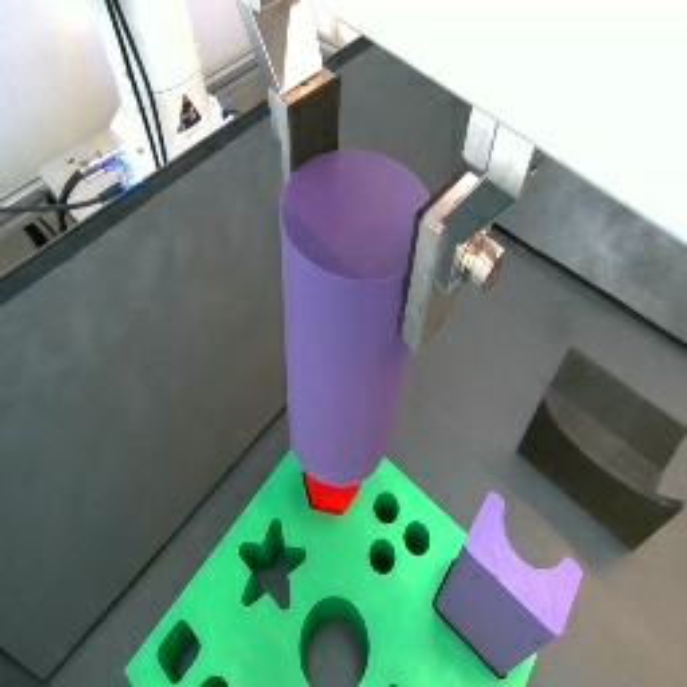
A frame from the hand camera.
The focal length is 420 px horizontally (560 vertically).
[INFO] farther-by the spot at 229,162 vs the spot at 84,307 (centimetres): 7.0
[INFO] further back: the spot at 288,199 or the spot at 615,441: spot at 615,441
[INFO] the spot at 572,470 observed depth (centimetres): 39.6
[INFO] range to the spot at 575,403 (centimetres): 45.8
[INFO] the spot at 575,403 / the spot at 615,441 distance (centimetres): 4.6
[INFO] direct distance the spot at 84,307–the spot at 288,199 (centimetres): 30.2
